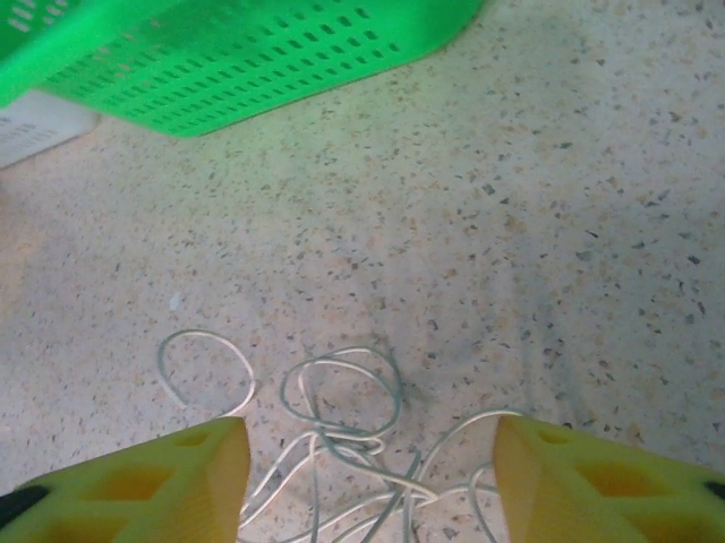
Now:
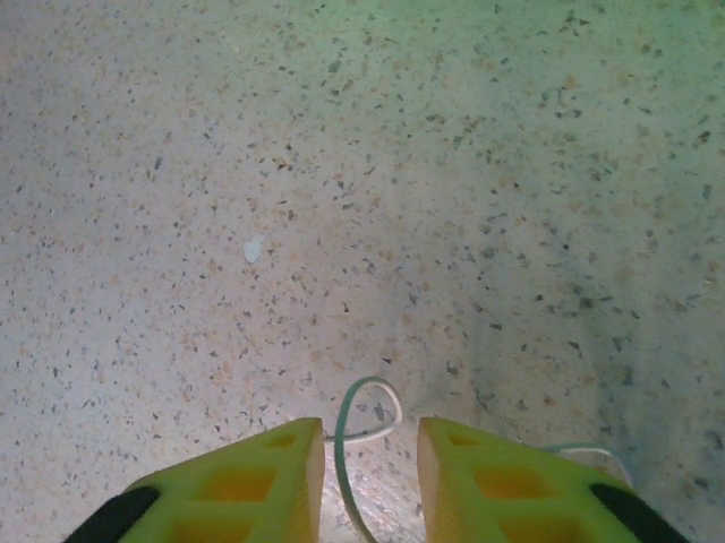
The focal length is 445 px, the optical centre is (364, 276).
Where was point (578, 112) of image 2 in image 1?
[335, 159]
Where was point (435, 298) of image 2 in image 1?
[276, 294]
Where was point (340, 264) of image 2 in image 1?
[223, 292]
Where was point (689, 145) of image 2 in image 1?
[390, 158]
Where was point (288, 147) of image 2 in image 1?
[190, 231]
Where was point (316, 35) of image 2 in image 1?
[201, 161]
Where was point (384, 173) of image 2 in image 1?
[242, 228]
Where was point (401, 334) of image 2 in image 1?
[260, 325]
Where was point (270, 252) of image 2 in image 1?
[183, 300]
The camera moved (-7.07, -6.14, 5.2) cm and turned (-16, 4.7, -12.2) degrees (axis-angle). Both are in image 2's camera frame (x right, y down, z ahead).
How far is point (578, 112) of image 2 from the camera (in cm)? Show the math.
Match in image 1: (335, 159)
Lens distortion: small
With the camera's turn undone = (335, 159) rotated by (16, -4.7, 12.2) degrees = (335, 3)
Parallax in x = 335 - 578 = -243 px
Pixels from centre = 335 - 364 = -29 px
Depth = (focal length · move right - pixels from centre · move ahead) / parallax = (445 · (-7.07) - (-29) · 5.2) / (-243) = (-3146.15 - (-150.8)) / (-243) = -2995.35 / (-243) = 12.3 cm
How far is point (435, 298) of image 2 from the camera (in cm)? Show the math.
Match in image 1: (276, 294)
Lens distortion: small
With the camera's turn undone = (276, 294) rotated by (16, -4.7, 12.2) degrees = (245, 143)
Parallax in x = 245 - 435 = -190 px
Pixels from centre = 245 - 364 = -119 px
Depth = (focal length · move right - pixels from centre · move ahead) / parallax = (445 · (-7.07) - (-119) · 5.2) / (-190) = (-3146.15 - (-618.8)) / (-190) = -2527.35 / (-190) = 13.3 cm
